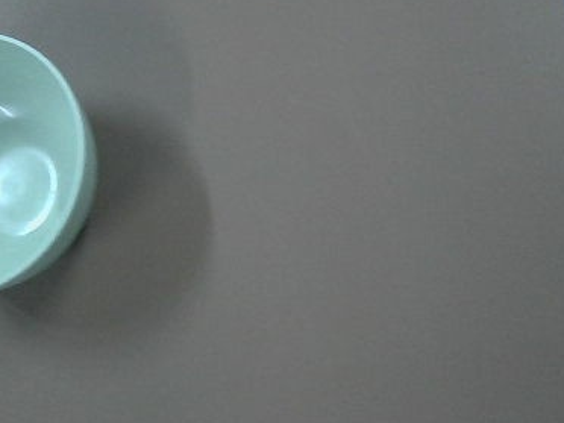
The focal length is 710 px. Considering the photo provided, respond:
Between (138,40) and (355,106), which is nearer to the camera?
(355,106)

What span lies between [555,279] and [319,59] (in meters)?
0.164

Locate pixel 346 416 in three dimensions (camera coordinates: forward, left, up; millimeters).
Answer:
(343, -31, -100)

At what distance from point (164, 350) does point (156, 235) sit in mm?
62

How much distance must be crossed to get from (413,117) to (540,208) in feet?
0.254

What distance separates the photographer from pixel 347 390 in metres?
0.345

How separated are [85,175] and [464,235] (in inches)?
7.38

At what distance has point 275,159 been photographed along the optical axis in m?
0.376

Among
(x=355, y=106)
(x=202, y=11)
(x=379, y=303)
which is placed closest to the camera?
(x=379, y=303)

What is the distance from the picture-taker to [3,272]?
36.6 cm

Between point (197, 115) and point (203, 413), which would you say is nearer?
point (203, 413)

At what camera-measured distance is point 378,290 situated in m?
0.353

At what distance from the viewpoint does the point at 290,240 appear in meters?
0.366

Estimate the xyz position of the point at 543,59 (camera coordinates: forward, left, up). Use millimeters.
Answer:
(362, -131, 76)

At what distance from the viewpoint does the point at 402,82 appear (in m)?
0.373

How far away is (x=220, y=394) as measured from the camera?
0.355m

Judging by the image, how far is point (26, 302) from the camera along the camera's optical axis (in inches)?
15.06

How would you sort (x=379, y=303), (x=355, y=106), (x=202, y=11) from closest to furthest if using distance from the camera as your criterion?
(x=379, y=303)
(x=355, y=106)
(x=202, y=11)

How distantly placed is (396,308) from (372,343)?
0.021 m

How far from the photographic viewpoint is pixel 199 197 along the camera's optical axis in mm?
379

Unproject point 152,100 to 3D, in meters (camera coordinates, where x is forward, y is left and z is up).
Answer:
(0.395, 0.073, 0.062)

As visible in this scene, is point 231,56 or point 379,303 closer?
point 379,303

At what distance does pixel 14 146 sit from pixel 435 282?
0.242 m
